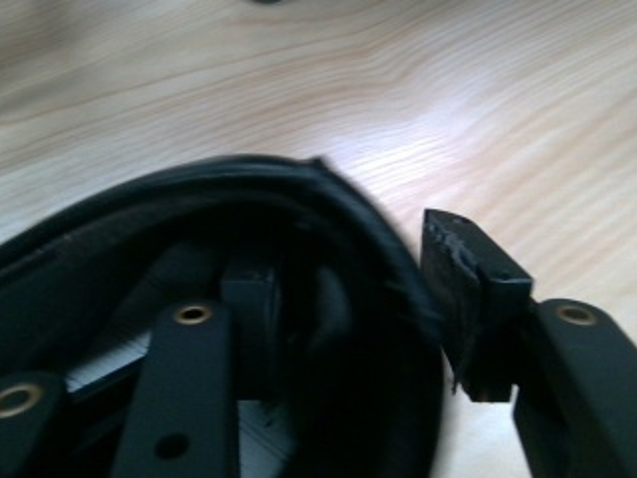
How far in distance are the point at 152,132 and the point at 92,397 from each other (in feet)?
0.352

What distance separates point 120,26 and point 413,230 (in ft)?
0.423

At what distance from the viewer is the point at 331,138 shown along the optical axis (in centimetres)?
16.2

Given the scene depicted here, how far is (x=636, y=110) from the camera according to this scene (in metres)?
0.195

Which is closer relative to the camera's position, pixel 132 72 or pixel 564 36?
pixel 132 72

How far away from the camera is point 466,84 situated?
0.586 feet

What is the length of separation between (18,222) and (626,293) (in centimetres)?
22.6

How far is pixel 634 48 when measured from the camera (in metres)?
0.201

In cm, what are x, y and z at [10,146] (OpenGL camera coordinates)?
(-10.0, 3.0, -13.8)

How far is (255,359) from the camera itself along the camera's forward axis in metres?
0.078

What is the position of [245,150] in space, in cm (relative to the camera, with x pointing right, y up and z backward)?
(-2.6, 3.2, -15.4)

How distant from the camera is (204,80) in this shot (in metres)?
0.156

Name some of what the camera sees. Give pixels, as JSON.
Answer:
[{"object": "padded heel collar", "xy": [192, 190]}]

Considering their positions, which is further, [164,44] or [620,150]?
[620,150]

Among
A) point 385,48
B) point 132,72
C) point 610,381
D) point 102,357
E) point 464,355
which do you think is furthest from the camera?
point 385,48

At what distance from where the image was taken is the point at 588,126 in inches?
7.40

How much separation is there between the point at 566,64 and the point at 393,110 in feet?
0.287

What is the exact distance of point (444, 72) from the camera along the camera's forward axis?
0.177m
